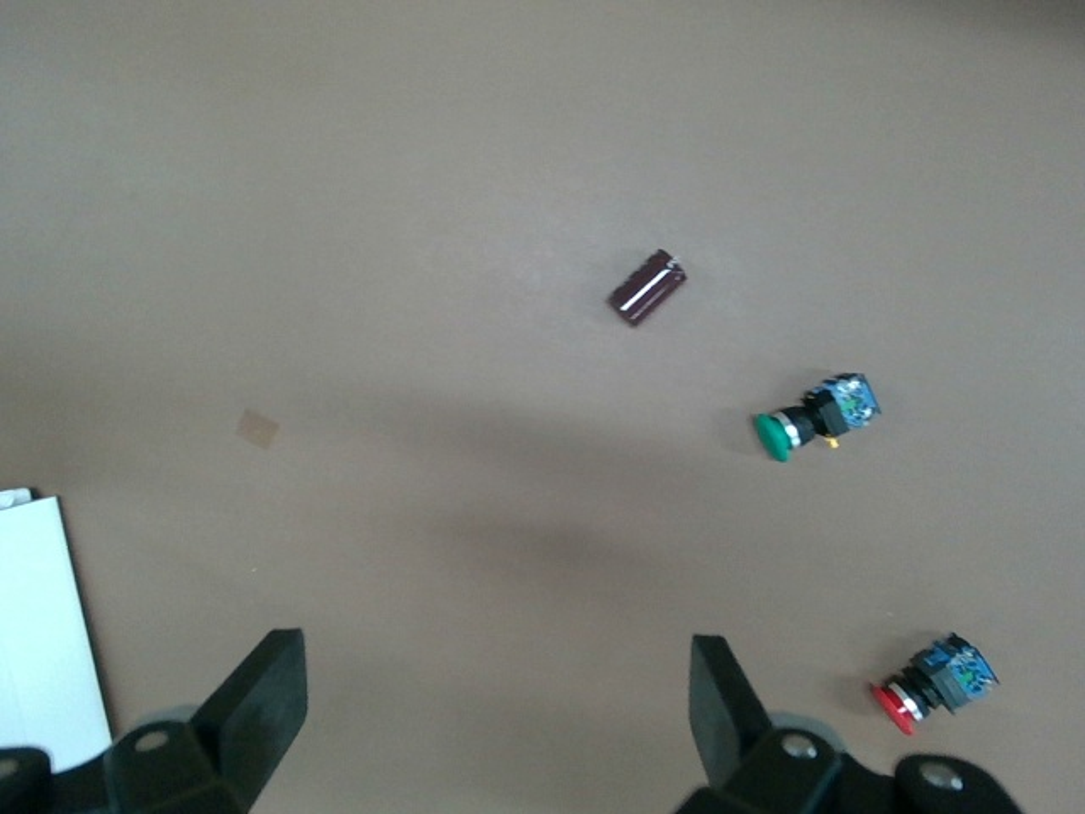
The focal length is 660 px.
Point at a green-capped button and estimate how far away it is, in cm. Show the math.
Position in the image: (811, 421)
Edge pixels: (764, 447), (872, 392)
Size in pixels = √((872 - 764)² + (447 - 392)²) = 121 px
Real size ≈ 8.2 cm
Distance from the camera = focal length · real size / size in pixels = 660 · 8.2 / 121 = 44.7 cm
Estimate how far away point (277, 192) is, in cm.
49.3
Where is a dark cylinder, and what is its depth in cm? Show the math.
Position in the image: (646, 289)
Edge pixels: (618, 314), (676, 259)
Size in pixels = √((676 - 618)² + (314 - 259)²) = 80 px
Real size ≈ 5.4 cm
Distance from the camera = focal length · real size / size in pixels = 660 · 5.4 / 80 = 44.6 cm
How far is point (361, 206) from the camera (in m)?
0.490
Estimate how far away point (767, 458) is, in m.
0.490
